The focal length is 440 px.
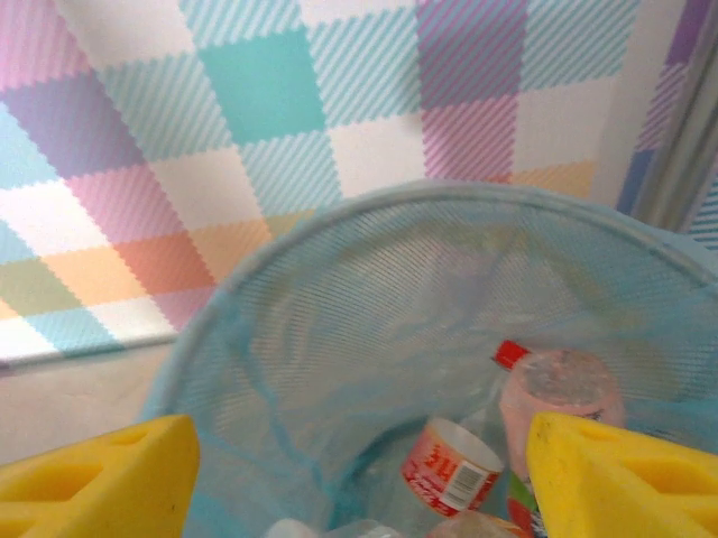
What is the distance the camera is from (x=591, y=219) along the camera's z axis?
23.9 cm

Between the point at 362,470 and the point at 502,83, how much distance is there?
1.232 ft

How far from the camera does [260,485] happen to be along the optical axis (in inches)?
9.81

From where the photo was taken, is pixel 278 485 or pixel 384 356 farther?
pixel 384 356

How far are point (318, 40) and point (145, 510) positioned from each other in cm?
35.6

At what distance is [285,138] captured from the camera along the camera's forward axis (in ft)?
1.343

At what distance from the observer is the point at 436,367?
37.3 cm

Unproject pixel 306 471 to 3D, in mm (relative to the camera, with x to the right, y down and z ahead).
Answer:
(-35, 149, 325)

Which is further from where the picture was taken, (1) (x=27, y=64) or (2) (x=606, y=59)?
(2) (x=606, y=59)

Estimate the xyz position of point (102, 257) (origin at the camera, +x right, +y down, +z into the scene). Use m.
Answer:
(-0.285, -0.015, 0.497)

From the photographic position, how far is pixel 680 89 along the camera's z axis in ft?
1.311

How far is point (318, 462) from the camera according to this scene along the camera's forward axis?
0.343m

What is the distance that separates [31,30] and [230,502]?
36.6cm

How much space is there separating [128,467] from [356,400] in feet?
0.994

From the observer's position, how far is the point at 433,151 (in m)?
0.431

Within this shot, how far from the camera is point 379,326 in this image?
0.336 metres

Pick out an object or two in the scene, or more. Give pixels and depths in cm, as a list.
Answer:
- pink bottle (558,401): 26.1 cm

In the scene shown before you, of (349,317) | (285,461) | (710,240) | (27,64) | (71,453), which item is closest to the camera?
(71,453)
